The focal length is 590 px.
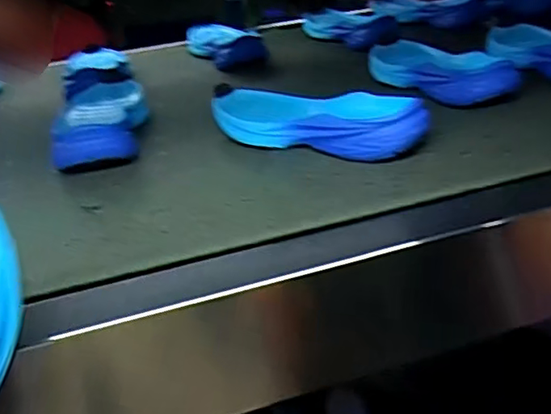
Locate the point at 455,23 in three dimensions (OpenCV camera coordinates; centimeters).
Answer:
(28.6, -29.2, 93.8)

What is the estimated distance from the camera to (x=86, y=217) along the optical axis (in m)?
0.467

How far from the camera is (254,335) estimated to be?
71.6 cm

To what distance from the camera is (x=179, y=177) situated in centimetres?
52.2

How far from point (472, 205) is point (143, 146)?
34.5cm

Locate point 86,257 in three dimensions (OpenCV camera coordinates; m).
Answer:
(-0.131, 0.035, 0.411)

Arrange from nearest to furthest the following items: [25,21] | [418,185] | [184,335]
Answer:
1. [418,185]
2. [184,335]
3. [25,21]

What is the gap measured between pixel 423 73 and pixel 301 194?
265 millimetres

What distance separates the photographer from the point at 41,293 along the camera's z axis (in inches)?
15.28

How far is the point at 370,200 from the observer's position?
1.478ft

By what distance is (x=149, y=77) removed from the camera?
0.888 meters

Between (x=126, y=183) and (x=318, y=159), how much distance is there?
0.574ft

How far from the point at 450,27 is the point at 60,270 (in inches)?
29.72

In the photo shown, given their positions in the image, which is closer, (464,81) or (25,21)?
(464,81)

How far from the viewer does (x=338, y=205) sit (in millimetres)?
449

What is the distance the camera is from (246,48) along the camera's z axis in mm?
856

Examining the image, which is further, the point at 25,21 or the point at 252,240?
the point at 25,21

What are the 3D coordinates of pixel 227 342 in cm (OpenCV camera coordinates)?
(-5.9, 16.5, 72.1)

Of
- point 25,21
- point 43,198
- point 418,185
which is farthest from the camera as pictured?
point 25,21

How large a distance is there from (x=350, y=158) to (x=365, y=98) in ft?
0.231

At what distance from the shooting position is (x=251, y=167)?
521mm

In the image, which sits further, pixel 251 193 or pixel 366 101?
pixel 366 101

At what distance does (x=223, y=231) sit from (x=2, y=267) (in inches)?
6.38
